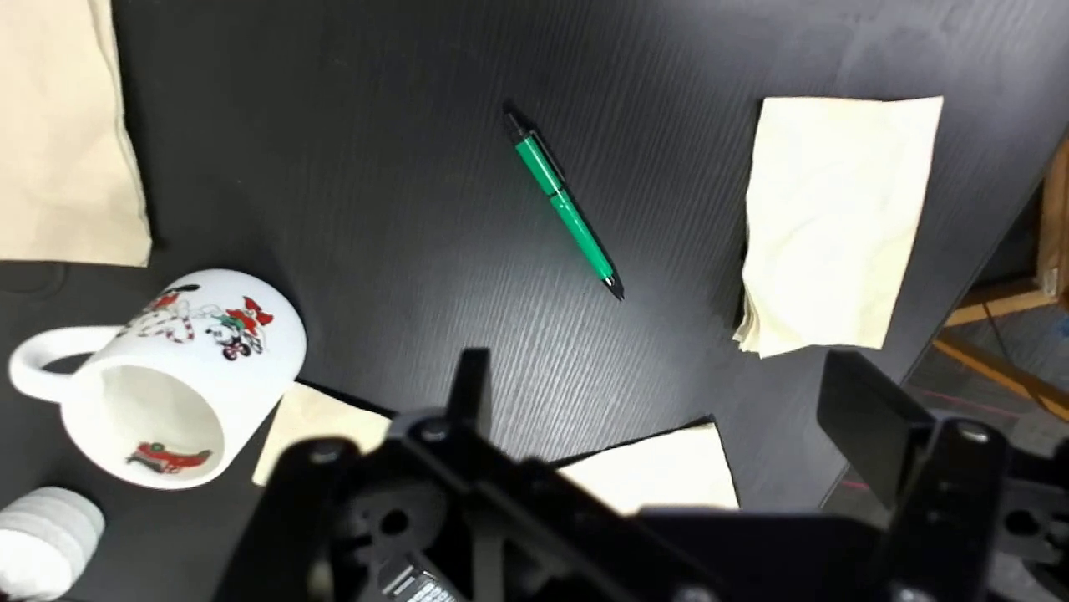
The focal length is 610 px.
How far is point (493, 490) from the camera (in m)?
0.091
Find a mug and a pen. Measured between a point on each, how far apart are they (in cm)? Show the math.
Mug: at (224, 379), depth ≈ 33.0 cm
Pen: at (532, 149), depth ≈ 35.3 cm
Difference in the image plane ≈ 21.0 cm
Depth difference = 35.3 - 33.0 = 2.3 cm
Total distance = sqrt(difference in the image plane^2 + depth difference^2) = sqrt(21.0^2 + 2.3^2) = 21.1 cm
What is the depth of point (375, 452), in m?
0.118
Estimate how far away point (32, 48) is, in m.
0.339
